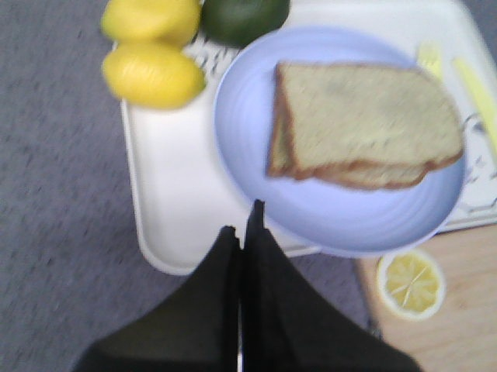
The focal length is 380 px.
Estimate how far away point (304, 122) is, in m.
0.29
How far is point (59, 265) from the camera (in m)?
0.29
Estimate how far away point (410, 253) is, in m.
0.32
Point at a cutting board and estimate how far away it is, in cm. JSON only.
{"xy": [454, 341], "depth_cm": 30.5}
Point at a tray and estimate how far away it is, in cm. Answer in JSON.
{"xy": [185, 195], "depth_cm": 32.0}
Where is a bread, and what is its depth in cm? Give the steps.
Location: (351, 118)
Edges: (275, 118), (461, 134)
Apparent size = sqrt((461 - 275)^2 + (134 - 118)^2) = 187 px
Real size: about 14.7 cm
Depth = focal length * real size / apparent size = 380 * 14.7 / 187 = 29.9 cm
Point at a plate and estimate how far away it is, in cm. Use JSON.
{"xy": [351, 222], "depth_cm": 32.0}
